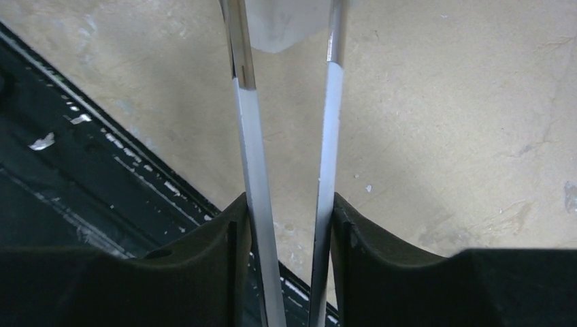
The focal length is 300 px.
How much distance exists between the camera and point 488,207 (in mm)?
281

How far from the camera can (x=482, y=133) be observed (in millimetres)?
264

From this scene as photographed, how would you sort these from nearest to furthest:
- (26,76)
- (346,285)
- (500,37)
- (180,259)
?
(180,259) → (346,285) → (26,76) → (500,37)

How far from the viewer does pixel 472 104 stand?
10.11 inches

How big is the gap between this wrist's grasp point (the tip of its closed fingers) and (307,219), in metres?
0.10

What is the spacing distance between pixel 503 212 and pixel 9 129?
0.41 meters

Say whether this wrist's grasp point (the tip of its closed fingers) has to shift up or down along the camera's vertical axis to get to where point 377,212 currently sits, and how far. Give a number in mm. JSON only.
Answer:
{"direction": "down", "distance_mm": 24}

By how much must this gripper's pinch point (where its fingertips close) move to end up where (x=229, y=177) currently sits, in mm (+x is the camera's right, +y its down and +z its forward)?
(-48, -8, 77)

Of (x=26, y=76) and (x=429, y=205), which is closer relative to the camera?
(x=26, y=76)

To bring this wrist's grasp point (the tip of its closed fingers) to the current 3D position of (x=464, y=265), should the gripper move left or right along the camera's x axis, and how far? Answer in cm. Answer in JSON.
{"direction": "right", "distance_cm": 2.4}

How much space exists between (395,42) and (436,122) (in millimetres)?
76

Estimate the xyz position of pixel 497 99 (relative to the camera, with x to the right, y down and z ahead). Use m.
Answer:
(0.183, -0.061, 0.261)

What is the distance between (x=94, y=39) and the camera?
0.628 ft

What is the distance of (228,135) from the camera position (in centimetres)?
22.1

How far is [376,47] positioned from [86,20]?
0.672 feet

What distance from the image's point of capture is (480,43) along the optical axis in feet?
0.81

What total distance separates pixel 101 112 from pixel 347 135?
0.590ft

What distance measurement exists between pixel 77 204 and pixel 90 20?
12.4 centimetres

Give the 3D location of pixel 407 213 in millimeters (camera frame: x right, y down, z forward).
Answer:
(103, 41, 264)

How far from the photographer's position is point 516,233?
0.29 m

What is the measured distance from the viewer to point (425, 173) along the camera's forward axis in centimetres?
26.0

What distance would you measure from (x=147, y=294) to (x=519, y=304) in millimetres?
52

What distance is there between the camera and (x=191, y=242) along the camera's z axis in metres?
0.09

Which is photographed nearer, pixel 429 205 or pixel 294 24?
pixel 294 24

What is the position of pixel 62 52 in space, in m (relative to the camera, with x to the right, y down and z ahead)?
(-0.151, -0.075, 0.189)

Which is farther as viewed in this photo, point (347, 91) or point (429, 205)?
point (429, 205)

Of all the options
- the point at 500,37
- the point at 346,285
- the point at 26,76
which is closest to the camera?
the point at 346,285
